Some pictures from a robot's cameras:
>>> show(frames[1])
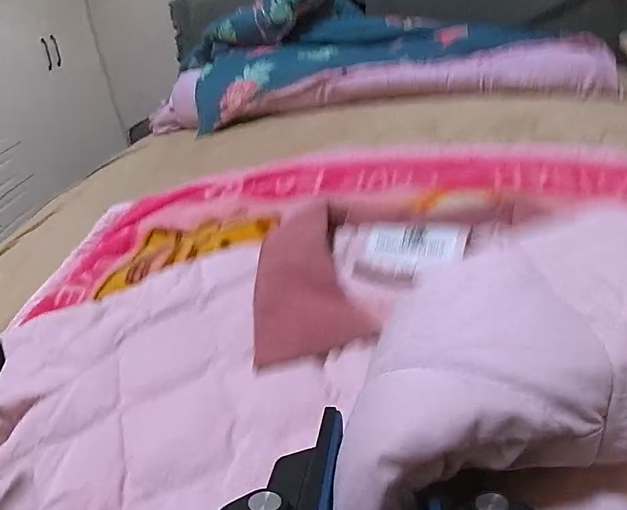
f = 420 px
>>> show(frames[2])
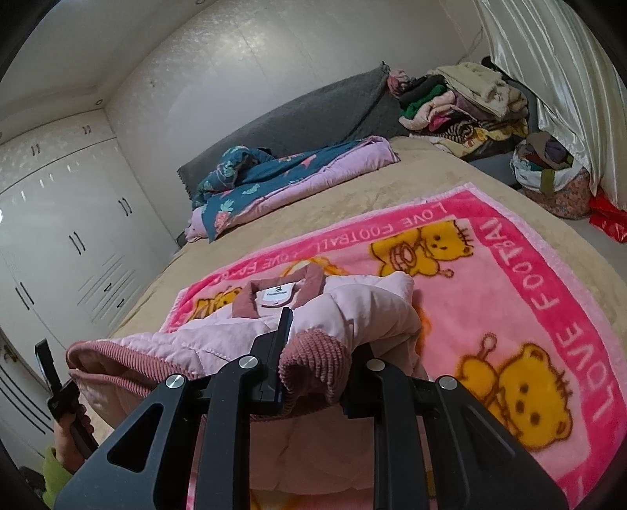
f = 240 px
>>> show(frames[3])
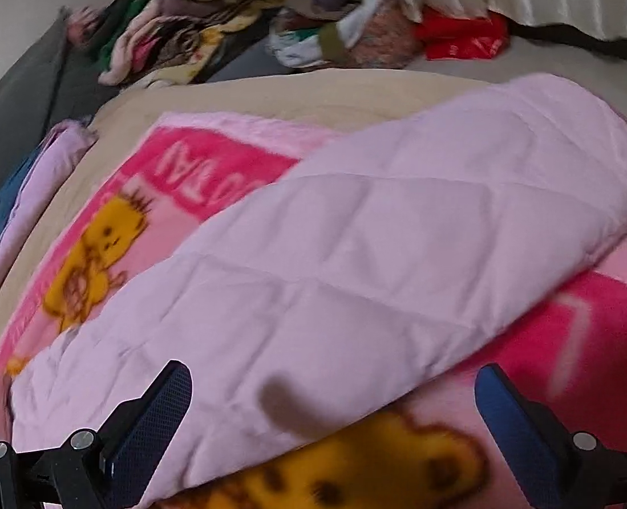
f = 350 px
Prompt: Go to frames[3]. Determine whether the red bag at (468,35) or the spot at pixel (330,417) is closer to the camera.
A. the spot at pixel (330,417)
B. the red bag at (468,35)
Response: A.

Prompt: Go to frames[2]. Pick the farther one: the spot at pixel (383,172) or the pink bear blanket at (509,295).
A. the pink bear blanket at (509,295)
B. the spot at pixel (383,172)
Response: B.

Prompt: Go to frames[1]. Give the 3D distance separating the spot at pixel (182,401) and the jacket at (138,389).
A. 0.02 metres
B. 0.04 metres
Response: B.

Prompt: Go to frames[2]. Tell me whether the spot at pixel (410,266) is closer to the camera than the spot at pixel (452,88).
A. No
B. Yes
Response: B.

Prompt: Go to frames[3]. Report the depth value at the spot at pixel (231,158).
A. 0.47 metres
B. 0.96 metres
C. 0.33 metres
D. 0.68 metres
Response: C.

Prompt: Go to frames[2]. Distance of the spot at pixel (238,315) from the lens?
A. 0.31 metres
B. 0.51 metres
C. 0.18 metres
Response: B.

